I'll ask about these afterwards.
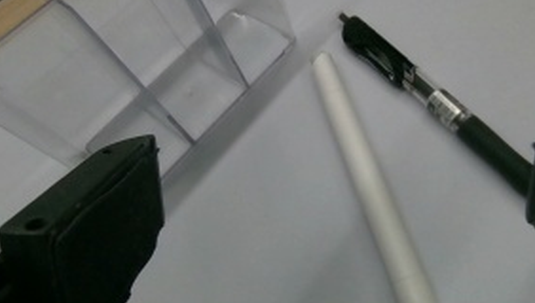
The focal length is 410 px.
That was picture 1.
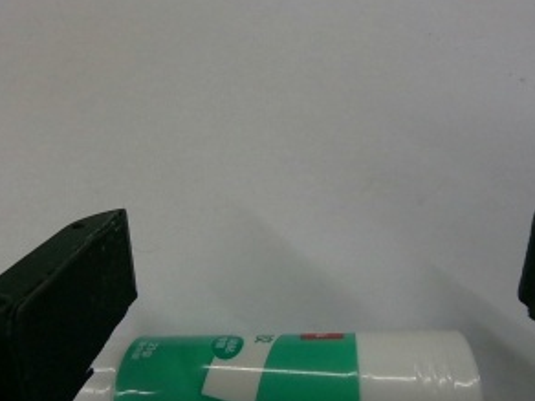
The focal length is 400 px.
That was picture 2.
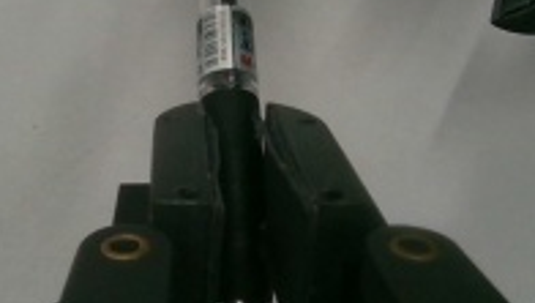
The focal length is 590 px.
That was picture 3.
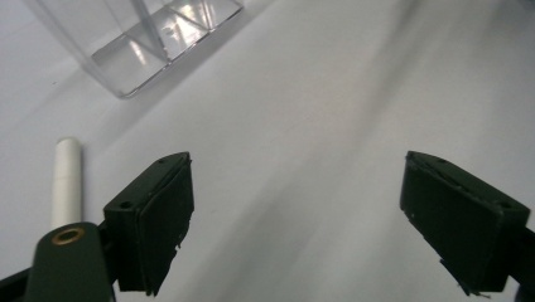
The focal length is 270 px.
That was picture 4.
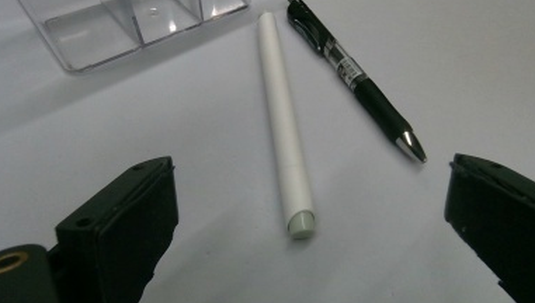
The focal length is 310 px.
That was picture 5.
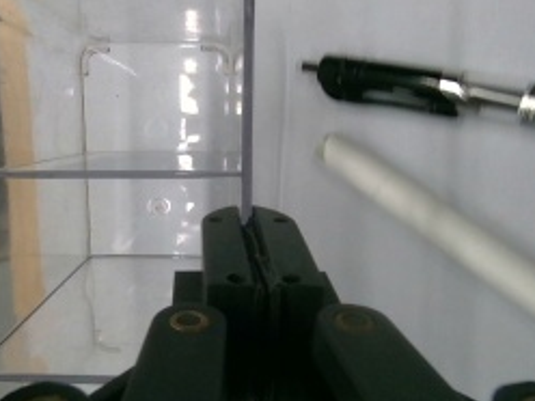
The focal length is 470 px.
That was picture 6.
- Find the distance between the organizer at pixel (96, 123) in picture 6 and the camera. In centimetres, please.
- 19.7 cm
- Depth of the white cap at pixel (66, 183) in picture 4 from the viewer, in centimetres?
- 14.7 cm
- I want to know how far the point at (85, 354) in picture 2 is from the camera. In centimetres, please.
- 7.3 cm
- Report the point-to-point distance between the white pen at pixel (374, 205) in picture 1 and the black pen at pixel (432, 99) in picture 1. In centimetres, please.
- 5.6 cm
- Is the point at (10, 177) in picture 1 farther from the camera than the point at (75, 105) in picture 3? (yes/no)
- yes
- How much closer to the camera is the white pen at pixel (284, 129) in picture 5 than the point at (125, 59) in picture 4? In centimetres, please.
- 5.9 cm
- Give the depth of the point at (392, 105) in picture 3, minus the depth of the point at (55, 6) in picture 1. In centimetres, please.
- 4.0 cm
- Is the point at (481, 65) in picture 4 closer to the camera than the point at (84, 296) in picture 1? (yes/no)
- no
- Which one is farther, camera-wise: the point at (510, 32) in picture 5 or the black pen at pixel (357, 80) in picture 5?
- the point at (510, 32) in picture 5
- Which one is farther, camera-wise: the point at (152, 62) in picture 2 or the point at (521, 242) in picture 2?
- the point at (152, 62) in picture 2
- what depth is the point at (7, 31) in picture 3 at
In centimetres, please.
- 16.6 cm
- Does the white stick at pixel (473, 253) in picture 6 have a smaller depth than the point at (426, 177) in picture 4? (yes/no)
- no
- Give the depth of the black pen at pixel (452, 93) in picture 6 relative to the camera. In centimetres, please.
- 15.7 cm
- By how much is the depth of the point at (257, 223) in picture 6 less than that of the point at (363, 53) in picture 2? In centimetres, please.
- 6.5 cm
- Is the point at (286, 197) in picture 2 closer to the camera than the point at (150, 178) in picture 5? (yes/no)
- no
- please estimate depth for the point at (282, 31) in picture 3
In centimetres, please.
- 18.1 cm
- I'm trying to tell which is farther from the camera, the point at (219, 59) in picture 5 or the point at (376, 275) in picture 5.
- the point at (219, 59) in picture 5
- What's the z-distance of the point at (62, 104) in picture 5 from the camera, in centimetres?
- 15.7 cm
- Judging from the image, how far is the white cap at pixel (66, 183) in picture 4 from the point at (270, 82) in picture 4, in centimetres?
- 13.6 cm
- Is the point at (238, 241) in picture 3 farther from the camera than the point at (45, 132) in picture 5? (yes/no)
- no
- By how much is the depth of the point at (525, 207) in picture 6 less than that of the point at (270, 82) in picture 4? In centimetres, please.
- 3.4 cm
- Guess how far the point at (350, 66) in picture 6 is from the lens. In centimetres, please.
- 17.2 cm
